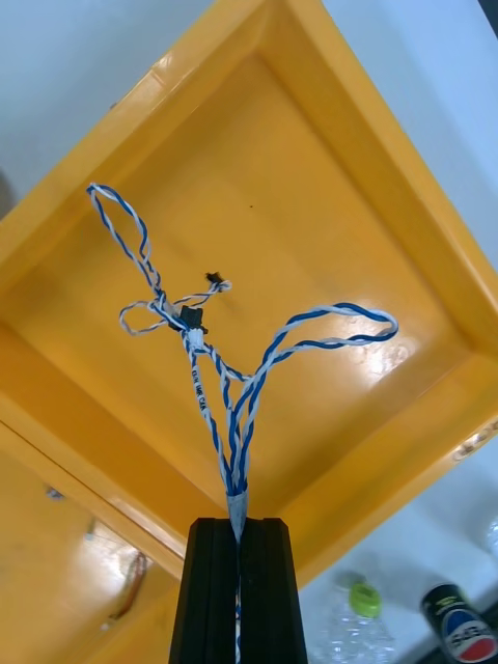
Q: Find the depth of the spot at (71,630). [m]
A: 0.39
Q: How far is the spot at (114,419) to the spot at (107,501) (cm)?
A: 7
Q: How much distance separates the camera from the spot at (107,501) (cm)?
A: 29
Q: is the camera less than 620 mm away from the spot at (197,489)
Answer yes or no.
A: yes
